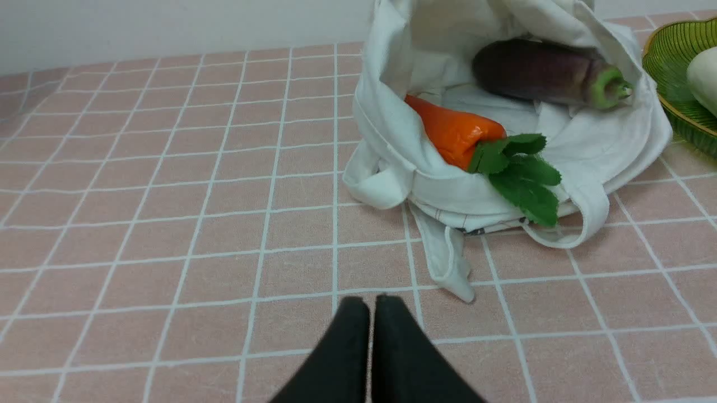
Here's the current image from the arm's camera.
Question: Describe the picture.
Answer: A dark gripper is over a pinkish tiled surface, with a cloth bag of vegetables and a green dish at the far side.

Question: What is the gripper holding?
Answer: Nothing

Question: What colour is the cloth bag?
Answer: The cloth bag is white.

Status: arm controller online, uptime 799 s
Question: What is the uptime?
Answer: The uptime is 799 s.

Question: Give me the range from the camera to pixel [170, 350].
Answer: 275 millimetres

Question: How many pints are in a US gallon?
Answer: 8 pints

